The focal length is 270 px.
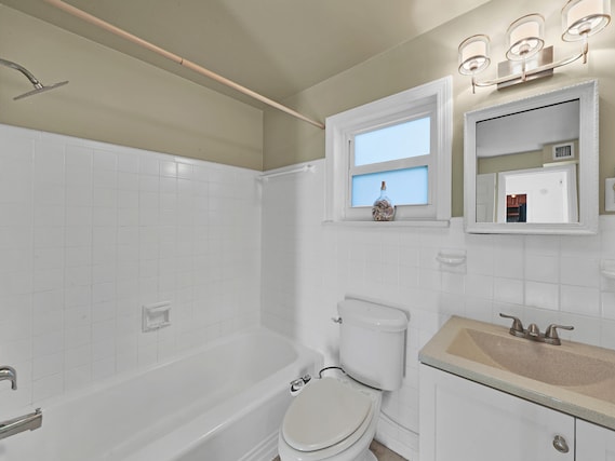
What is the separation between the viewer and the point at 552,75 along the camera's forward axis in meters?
1.06

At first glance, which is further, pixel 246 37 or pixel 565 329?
pixel 246 37

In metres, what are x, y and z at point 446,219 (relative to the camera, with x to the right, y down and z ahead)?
(0.74, -0.06, 1.36)

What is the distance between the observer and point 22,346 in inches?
54.7

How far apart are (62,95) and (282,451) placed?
2.09m

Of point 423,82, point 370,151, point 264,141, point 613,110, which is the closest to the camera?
point 613,110

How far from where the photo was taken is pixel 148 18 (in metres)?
1.44

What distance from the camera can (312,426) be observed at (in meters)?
1.15

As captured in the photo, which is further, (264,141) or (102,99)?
(264,141)

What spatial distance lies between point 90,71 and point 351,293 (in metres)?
2.05

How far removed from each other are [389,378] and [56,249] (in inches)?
74.6

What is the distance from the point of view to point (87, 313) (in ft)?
5.16

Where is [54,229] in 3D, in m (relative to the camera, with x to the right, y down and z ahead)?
(-1.32, -0.01, 1.47)

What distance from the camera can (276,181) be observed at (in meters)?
2.27

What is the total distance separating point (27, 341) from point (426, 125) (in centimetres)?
241

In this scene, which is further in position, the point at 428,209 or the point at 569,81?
the point at 428,209

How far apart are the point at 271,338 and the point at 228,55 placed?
2.06 metres

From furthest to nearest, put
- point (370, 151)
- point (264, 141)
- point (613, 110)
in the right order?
point (264, 141) → point (370, 151) → point (613, 110)

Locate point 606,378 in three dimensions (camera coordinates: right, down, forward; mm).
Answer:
(1047, 516, 877)

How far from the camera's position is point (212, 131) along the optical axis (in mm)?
2138

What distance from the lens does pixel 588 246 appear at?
3.28 ft

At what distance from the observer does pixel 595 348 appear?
0.98 meters

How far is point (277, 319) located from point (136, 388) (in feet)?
3.28
